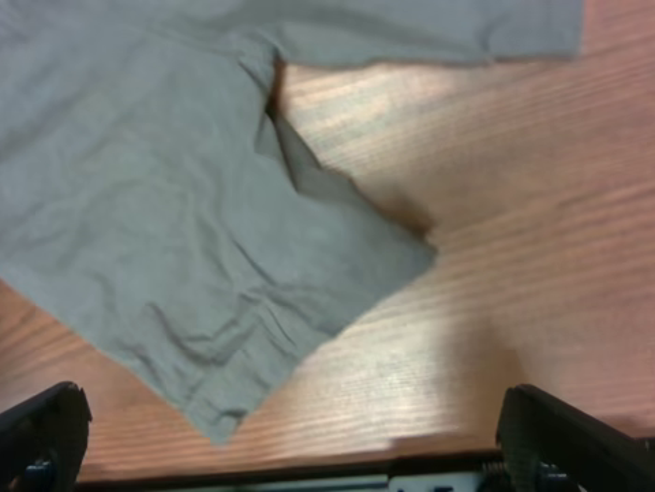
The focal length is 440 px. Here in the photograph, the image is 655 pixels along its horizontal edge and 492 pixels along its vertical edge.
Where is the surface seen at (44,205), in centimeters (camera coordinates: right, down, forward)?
(-26.0, -3.7, 38.5)

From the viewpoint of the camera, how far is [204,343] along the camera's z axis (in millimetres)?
387

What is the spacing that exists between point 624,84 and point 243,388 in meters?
0.36

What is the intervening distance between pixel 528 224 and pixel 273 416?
27.3 cm

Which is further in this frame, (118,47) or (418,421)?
(418,421)

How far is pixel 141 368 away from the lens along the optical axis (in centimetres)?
40.0

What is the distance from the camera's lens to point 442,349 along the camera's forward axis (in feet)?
1.21

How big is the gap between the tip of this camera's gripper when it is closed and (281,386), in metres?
0.32

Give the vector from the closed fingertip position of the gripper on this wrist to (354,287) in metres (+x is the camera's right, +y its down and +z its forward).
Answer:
(0.028, -0.002, 0.259)

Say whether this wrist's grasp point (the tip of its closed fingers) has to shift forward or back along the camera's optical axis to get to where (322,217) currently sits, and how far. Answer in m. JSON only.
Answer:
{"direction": "forward", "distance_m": 0.253}

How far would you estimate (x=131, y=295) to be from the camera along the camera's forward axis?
38.7 cm

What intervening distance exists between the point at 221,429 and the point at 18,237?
0.26m

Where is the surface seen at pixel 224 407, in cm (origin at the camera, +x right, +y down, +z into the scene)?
(-9.3, 14.5, 39.1)

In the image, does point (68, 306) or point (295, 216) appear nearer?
point (295, 216)

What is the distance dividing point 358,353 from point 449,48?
24.4 cm

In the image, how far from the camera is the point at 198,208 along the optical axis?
36.1cm

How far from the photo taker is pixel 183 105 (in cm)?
34.4

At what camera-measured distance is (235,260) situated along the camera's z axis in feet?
1.20

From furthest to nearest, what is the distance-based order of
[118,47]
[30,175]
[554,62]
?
[30,175] → [118,47] → [554,62]

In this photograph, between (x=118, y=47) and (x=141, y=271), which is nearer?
(x=118, y=47)

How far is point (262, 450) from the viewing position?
1.386 feet

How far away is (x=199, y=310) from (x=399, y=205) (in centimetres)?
19.2

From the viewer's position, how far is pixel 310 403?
1.314 ft

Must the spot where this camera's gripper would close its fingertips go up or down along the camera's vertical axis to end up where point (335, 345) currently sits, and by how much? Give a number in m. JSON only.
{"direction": "down", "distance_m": 0.050}

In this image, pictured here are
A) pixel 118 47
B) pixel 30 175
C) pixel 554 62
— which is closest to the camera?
pixel 554 62

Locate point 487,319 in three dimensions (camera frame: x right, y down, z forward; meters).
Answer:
(0.125, 0.057, 0.357)

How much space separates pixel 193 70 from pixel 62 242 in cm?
20.2
